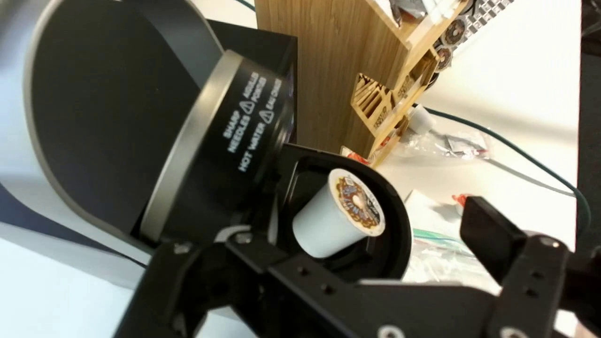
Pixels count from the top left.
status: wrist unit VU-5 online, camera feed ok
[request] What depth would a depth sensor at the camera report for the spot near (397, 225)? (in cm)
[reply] 25 cm.
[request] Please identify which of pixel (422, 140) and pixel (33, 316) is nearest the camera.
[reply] Pixel (33, 316).
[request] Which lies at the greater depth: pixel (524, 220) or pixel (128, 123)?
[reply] Pixel (524, 220).
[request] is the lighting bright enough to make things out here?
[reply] yes, it's bright, with the white table looking a bit washed out in places.
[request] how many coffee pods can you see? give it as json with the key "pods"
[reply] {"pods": 1}
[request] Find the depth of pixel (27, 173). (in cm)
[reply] 12 cm.
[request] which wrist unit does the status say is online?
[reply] the status says it's VU-5.
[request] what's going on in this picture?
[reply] a coffee pod with a patterned lid sits on a black part of an open coffee machine, with black gripper parts in front and a wooden box and some plastic bags on the white table behind.
